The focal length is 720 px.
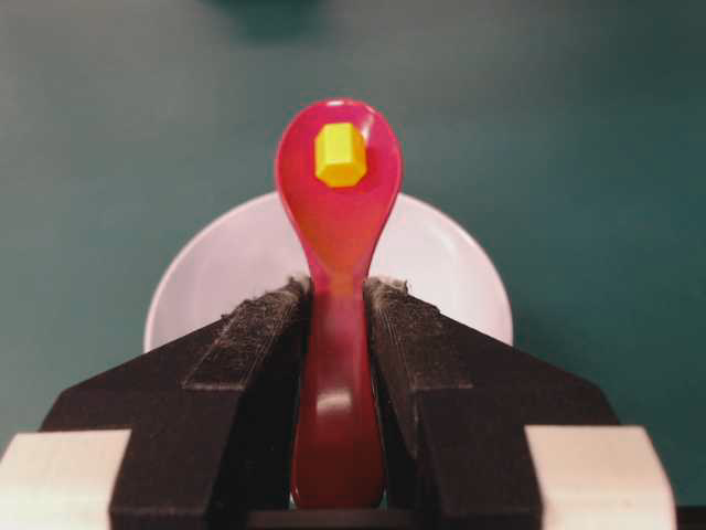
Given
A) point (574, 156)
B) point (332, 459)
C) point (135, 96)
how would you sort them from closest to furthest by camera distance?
point (332, 459) < point (574, 156) < point (135, 96)

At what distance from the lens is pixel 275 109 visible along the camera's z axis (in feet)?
1.597

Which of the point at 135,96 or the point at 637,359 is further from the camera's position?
the point at 135,96

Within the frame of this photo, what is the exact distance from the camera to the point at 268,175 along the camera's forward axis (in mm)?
449

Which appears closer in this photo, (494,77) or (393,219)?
(393,219)

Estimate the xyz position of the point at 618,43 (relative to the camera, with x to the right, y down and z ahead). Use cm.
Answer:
(19.4, -16.7, 51.5)

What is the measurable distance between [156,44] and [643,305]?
1.274 feet

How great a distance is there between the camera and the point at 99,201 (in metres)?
0.442

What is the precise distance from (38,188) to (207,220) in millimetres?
116

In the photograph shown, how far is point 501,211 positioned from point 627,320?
9.6cm

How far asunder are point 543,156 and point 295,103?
0.169 m

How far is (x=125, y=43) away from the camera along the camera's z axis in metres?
0.540

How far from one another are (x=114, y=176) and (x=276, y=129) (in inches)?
4.26

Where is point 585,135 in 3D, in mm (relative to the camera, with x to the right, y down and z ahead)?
(152, -90, 459)

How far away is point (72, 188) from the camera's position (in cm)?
45.0

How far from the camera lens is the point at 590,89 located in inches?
19.12

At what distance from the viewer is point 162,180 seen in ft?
1.479

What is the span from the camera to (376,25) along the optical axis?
0.540 meters

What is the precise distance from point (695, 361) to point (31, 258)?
0.366m

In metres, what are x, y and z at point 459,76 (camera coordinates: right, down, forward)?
(0.077, -0.138, 0.500)

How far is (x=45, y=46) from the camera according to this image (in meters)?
0.542

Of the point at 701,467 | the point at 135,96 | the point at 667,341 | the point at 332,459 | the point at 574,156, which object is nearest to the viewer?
the point at 332,459
